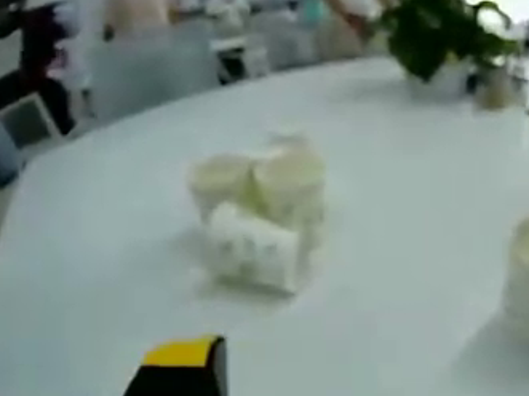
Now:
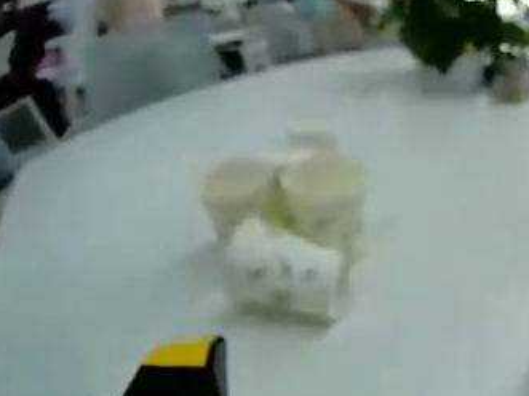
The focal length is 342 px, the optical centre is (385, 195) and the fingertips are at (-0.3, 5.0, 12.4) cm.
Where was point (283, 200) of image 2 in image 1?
[256, 189]
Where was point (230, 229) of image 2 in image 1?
[209, 212]
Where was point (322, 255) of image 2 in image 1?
[283, 235]
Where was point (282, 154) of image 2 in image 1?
[262, 151]
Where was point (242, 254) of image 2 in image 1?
[217, 233]
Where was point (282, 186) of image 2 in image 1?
[255, 176]
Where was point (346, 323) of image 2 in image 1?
[304, 296]
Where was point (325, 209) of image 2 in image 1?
[288, 196]
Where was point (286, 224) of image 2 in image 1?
[259, 210]
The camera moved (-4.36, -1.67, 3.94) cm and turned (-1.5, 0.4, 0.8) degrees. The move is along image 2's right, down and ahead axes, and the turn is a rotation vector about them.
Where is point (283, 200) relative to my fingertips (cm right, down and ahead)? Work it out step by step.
Same point in image 1: (256, 189)
Lens distortion: too large to triangulate
Depth by eye: about 27.6 cm
Right of the camera: about -8.5 cm
Down from the camera: about 0.4 cm
Offset = (right, down, depth) - fingertips = (-8.5, 0.4, 27.6) - (-0.3, 5.0, 12.4) = (-8.2, -4.6, 15.2) cm
Between the fingers? no
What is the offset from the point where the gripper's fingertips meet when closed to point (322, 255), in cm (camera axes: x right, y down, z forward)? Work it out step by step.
Same point in image 1: (283, 235)
Lens distortion: too large to triangulate
Depth by eye: about 24.8 cm
Right of the camera: about -4.7 cm
Down from the camera: about 4.5 cm
Offset = (right, down, depth) - fingertips = (-4.7, 4.5, 24.8) - (-0.3, 5.0, 12.4) = (-4.4, -0.5, 12.4) cm
Between the fingers? no
